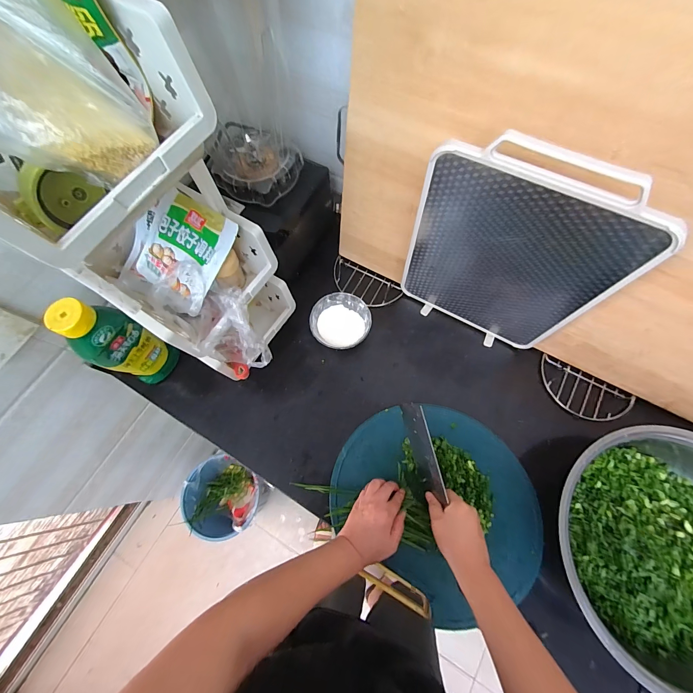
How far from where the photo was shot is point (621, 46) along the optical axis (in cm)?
30.3

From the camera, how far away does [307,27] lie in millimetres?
460

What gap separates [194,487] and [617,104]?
1.284 m

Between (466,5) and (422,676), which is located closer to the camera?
(466,5)

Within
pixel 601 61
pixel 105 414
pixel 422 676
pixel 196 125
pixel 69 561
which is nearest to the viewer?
pixel 196 125

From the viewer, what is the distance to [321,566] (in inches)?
15.40

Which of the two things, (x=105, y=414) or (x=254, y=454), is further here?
(x=105, y=414)

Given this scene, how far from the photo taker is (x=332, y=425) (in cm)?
60.7

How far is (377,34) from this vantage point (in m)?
0.387

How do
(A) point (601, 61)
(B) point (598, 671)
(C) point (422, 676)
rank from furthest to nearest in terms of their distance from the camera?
(B) point (598, 671) → (C) point (422, 676) → (A) point (601, 61)

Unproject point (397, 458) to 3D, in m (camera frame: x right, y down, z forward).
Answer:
(0.093, 0.206, 0.575)

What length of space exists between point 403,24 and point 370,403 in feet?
1.804

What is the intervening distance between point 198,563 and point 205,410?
94.0 centimetres

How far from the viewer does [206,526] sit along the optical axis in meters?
1.014

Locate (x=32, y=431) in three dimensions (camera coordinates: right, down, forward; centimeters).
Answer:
(-58.4, 15.8, 58.3)

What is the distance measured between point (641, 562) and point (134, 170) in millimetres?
772

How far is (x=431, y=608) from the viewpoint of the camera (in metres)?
0.500

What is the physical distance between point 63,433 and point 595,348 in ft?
3.468

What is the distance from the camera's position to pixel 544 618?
1.611 ft

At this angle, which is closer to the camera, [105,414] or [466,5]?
[466,5]

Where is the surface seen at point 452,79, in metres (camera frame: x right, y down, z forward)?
(0.130, -0.326, 0.382)

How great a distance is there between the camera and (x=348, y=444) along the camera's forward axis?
59.0 centimetres

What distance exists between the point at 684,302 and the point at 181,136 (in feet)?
2.130
